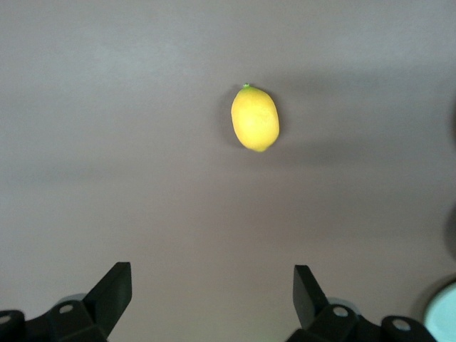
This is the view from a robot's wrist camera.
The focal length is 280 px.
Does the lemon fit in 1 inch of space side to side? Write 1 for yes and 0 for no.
0
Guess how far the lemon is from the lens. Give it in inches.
Its depth is about 14.1 inches.
